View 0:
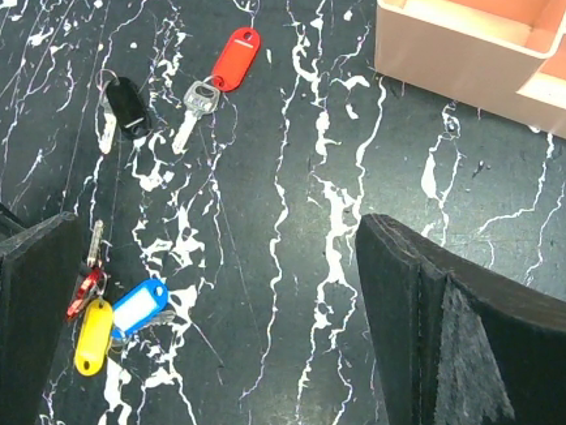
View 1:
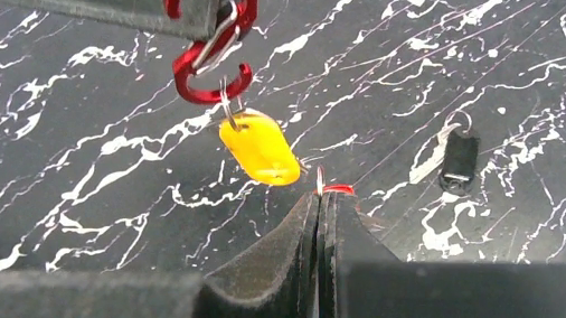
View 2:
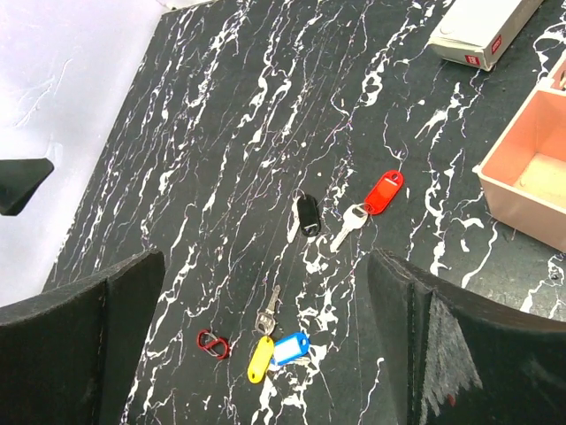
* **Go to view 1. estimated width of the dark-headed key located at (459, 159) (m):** 0.02
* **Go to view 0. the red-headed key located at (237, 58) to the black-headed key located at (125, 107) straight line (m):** 0.09
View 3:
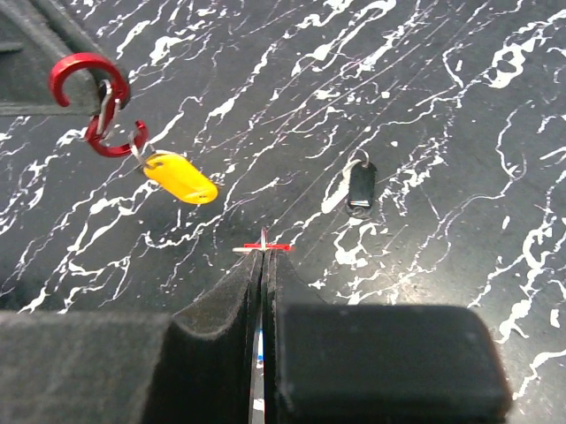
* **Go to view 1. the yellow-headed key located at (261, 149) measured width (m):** 0.02
